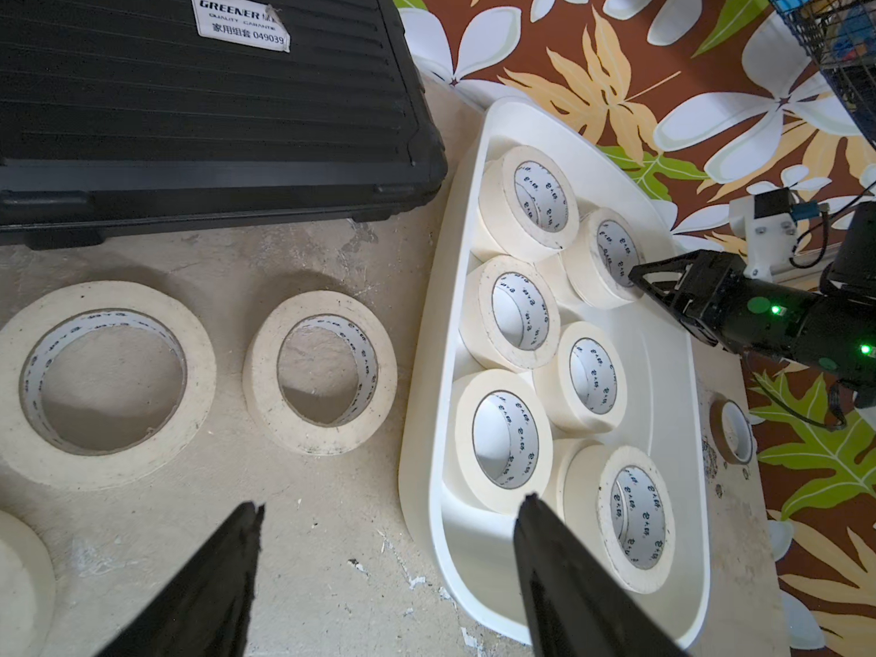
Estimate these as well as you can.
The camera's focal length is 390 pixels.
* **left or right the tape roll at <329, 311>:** left
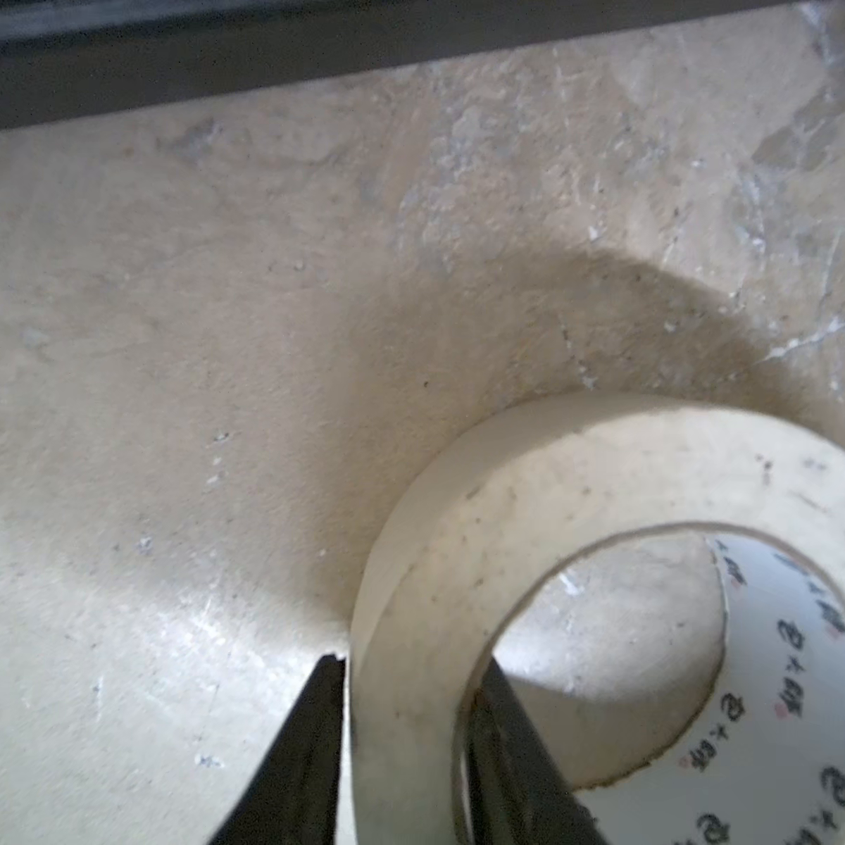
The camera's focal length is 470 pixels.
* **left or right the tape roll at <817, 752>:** right
